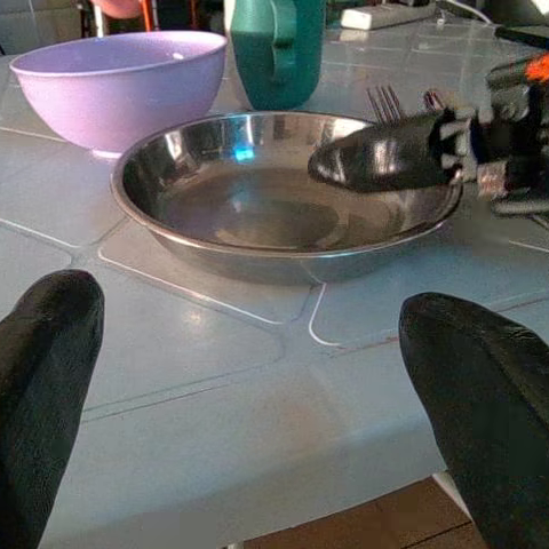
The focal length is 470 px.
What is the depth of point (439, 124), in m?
0.180
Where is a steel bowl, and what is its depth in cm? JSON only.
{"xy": [220, 185], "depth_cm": 26.6}
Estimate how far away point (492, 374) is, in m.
0.069
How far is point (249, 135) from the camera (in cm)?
28.4
